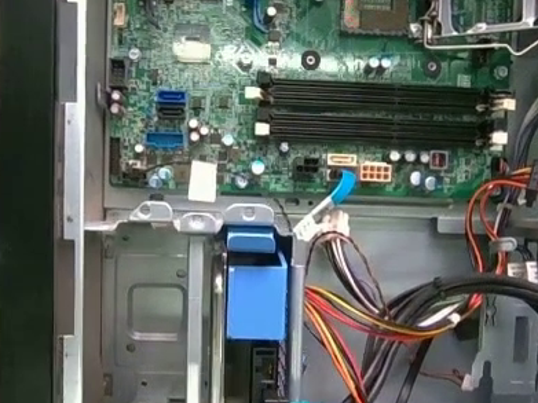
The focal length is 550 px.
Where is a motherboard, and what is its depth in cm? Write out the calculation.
Location: (273, 63)
Edge pixels: (110, 55), (509, 55)
Size in pixels = 509 - 110 = 399 px
Physical size ~ 24.4 cm
Depth = focal length * physical size / size in pixels = 550 * 24.4 / 399 = 33.6 cm
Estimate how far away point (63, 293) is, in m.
0.177
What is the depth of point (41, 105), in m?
0.170
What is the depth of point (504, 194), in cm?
33.6
